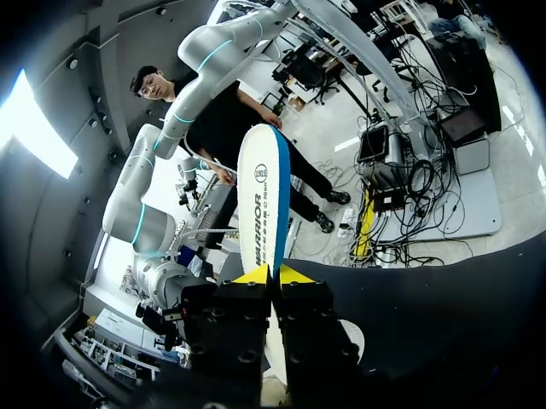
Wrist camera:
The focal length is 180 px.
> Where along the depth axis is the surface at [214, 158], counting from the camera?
roughly 41.3 in
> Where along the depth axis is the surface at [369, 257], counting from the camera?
roughly 36.0 in
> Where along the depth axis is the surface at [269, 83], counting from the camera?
roughly 193.4 in
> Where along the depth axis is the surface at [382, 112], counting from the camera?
roughly 30.8 in
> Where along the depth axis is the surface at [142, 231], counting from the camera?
roughly 11.4 in
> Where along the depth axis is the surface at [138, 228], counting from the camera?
roughly 11.2 in
